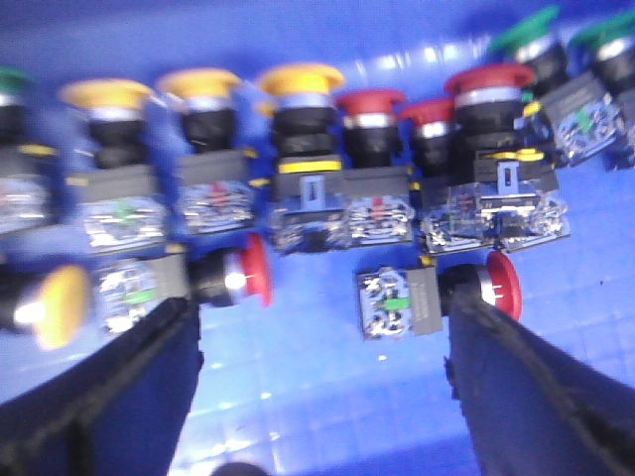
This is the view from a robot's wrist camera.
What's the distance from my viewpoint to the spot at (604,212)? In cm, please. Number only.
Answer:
26.4
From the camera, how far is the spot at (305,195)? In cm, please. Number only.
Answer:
20.5
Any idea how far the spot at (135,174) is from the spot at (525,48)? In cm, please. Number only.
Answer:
19.3
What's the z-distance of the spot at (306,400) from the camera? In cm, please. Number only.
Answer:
24.8
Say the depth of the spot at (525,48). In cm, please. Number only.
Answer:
24.0
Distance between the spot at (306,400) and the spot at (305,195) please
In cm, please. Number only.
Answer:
11.0
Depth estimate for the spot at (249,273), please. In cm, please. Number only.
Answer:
22.3
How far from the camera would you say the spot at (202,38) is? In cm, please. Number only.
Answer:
23.9
